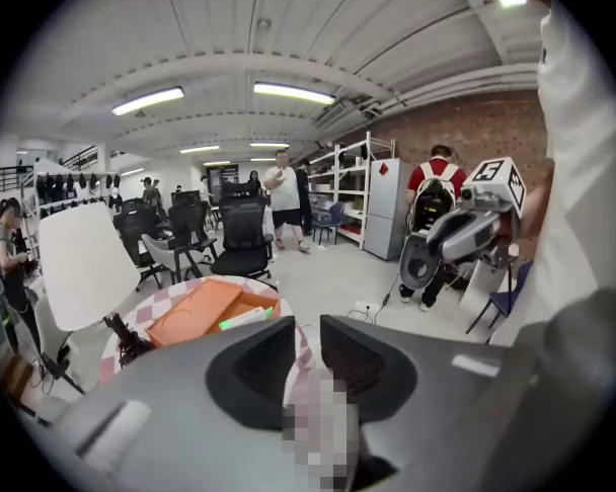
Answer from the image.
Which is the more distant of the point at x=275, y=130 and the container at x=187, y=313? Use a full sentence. Measured from the camera, the farther of the point at x=275, y=130 and the container at x=187, y=313 is the point at x=275, y=130.
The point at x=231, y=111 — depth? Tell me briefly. The point at x=231, y=111 is at a depth of 2.51 m.
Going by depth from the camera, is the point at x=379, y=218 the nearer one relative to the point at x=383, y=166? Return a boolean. False
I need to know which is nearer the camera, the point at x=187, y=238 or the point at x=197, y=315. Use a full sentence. Measured from the camera, the closer of the point at x=187, y=238 and the point at x=197, y=315 is the point at x=197, y=315.
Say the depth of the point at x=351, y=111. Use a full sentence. In camera coordinates, the point at x=351, y=111 has a depth of 2.25 m.
